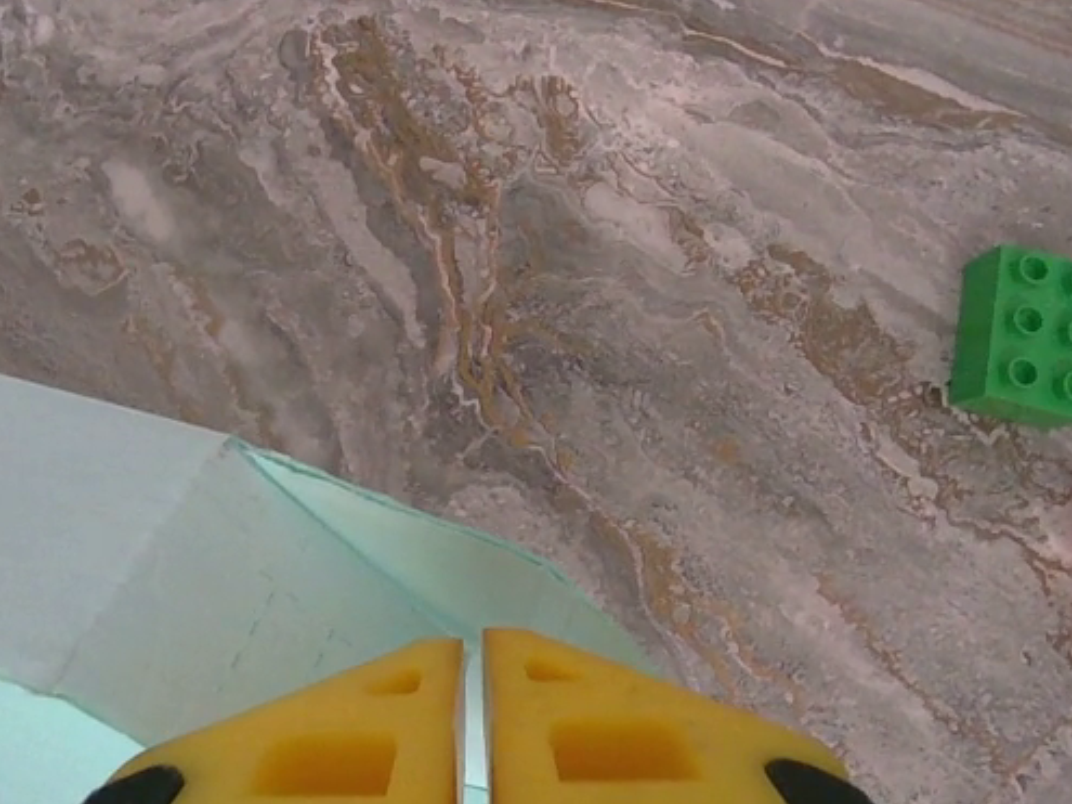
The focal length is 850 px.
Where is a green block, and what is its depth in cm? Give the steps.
Position in the image: (1029, 336)
Opposite edges: (1019, 421), (1040, 251)
Size in the image = √((1040 − 1019)² + (421 − 251)²) = 171 px
Actual size ≈ 5.1 cm
Distance = focal length × actual size / size in the image = 850 × 5.1 / 171 = 25.4 cm
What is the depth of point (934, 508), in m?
0.25
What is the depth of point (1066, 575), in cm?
24.9
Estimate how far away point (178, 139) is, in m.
0.27
